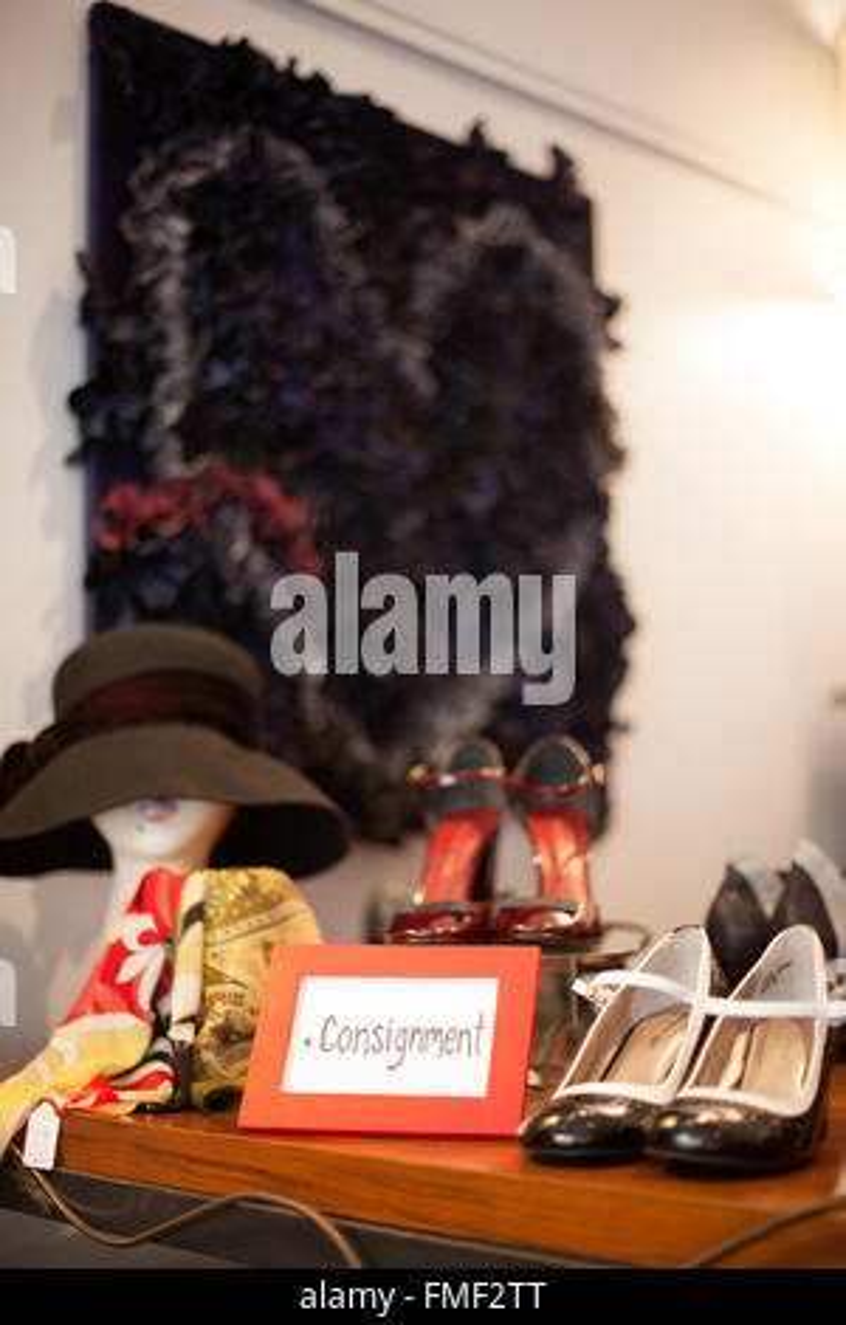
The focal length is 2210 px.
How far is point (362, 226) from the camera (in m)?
2.385
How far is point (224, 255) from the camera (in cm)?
225.3
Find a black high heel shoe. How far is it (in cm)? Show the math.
Position in the image: (630, 1055)
Opposite edges: (562, 1162), (703, 931)
Apparent span = √((703 − 562)² + (1162 − 931)²) = 271 px
Physical span ≈ 17.8 cm
Distance from the camera = focal length × physical span / apparent span = 2210 × 17.8 / 271 = 145.2 cm
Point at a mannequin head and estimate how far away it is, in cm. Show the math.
Position in the image: (164, 833)
Opposite edges: (100, 833), (227, 824)
Apparent span = √((227 − 100)² + (833 − 824)²) = 127 px
Physical span ≈ 10.8 cm
Distance from the camera = focal length × physical span / apparent span = 2210 × 10.8 / 127 = 187.9 cm
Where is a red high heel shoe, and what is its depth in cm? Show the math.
Position in the image: (458, 849)
Opposite edges: (438, 943), (477, 740)
Apparent span = √((477 − 438)² + (943 − 740)²) = 207 px
Physical span ≈ 19.0 cm
Distance from the camera = focal length × physical span / apparent span = 2210 × 19.0 / 207 = 202.9 cm
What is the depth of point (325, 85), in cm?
234.2
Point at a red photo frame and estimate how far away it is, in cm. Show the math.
Position in the image: (393, 990)
Opposite edges: (252, 1055), (531, 1027)
Apparent span = √((531 − 252)² + (1055 − 1027)²) = 280 px
Physical span ≈ 19.0 cm
Distance from the camera = focal length × physical span / apparent span = 2210 × 19.0 / 280 = 150.0 cm
